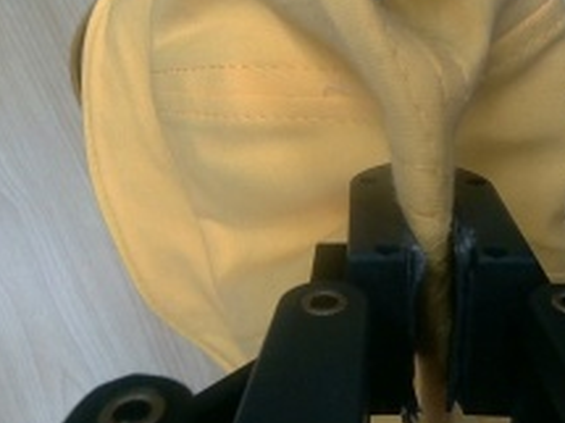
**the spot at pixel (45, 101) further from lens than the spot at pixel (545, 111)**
yep

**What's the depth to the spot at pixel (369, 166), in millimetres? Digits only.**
121

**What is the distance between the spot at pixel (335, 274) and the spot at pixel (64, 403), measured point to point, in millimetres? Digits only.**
294

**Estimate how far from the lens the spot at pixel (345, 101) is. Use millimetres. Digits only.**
115

